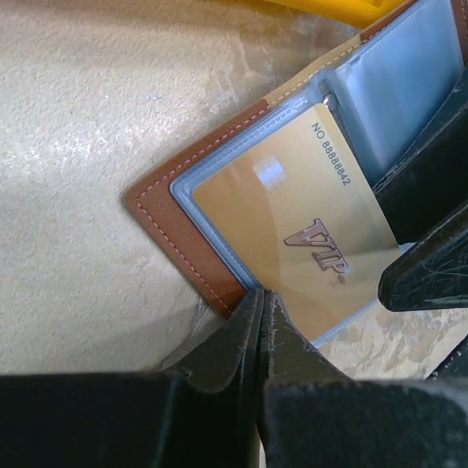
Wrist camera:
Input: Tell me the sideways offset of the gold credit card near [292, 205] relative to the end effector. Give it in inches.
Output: 0.4 in right
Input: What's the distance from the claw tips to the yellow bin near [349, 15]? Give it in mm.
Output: 111 mm
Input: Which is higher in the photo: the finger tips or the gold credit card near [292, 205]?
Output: the gold credit card near [292, 205]
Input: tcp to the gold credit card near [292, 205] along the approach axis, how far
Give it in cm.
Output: 1.5 cm
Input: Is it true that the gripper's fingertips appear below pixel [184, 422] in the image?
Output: no
